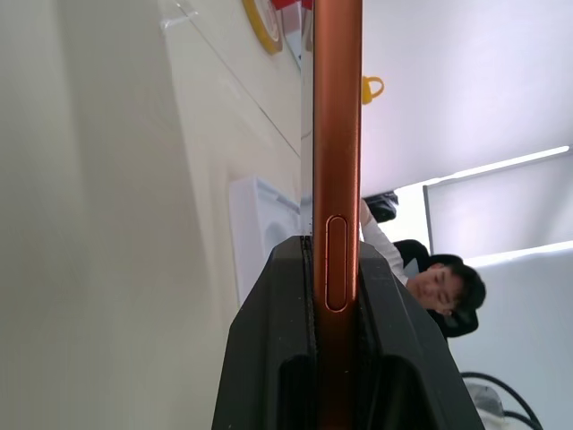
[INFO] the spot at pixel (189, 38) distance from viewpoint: 23 centimetres
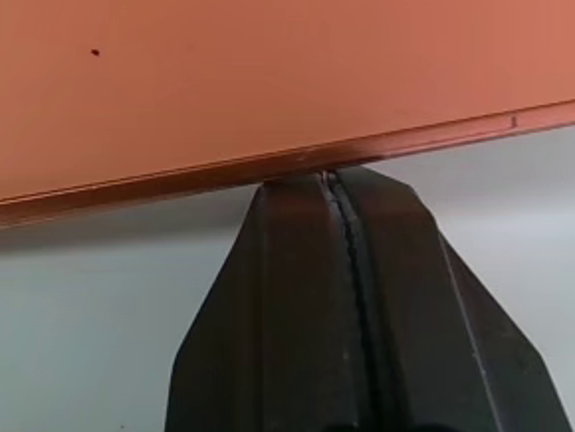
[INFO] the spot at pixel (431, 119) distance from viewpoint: 9 centimetres
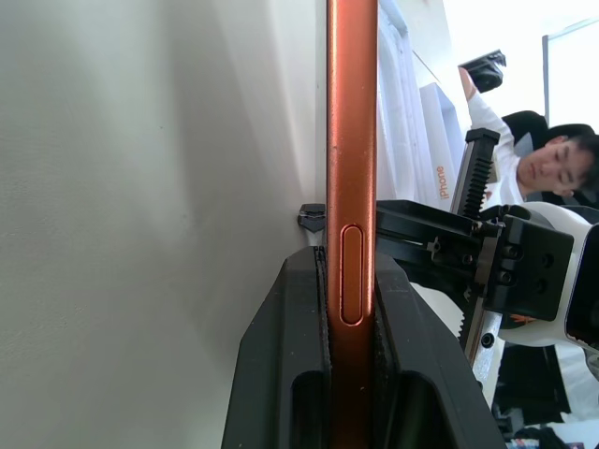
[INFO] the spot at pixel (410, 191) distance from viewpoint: 26 centimetres
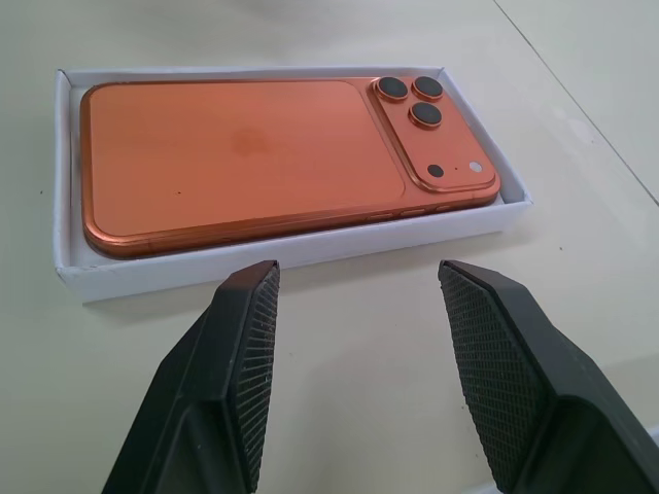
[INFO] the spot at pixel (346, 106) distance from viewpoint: 18 centimetres
